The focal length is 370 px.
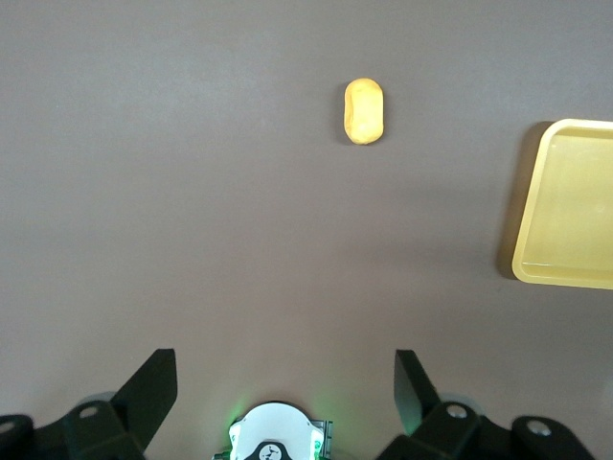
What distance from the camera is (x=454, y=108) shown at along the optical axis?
0.56 m

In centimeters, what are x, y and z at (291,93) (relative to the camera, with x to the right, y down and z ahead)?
(-2.7, -21.3, 56.2)

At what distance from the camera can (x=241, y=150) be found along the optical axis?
0.59 m

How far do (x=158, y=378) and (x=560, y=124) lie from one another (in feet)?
2.06

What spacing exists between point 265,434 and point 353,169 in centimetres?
49.8

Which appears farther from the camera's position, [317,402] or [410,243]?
[317,402]

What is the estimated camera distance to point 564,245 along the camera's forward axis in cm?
60.6

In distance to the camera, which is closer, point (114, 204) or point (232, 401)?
point (114, 204)

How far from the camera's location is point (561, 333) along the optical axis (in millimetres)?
643

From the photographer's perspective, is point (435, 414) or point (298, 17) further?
point (298, 17)

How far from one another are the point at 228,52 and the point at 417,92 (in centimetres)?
28.8

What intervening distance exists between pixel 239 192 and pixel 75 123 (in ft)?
0.93

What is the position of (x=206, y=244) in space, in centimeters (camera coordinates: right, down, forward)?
(-17.5, 1.8, 63.1)

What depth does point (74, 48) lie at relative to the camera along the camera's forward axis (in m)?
0.56

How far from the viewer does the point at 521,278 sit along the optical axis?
23.73 inches

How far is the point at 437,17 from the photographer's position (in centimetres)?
52.9

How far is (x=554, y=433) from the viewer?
0.308 ft

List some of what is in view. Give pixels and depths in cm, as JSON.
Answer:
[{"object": "potato", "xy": [364, 112], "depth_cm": 51.8}]
